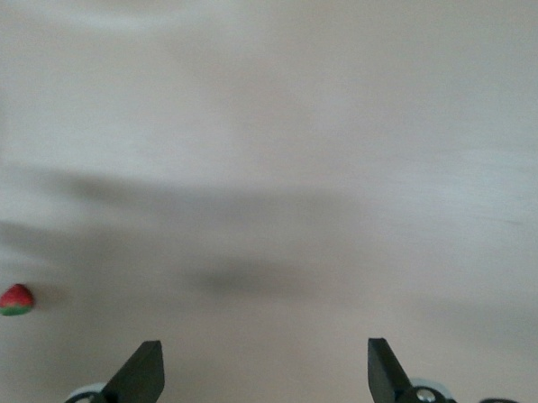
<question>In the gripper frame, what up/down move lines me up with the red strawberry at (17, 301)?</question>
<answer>Move 6.1 cm down.</answer>
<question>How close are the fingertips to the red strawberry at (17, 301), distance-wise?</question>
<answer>Looks like 37.4 cm.</answer>
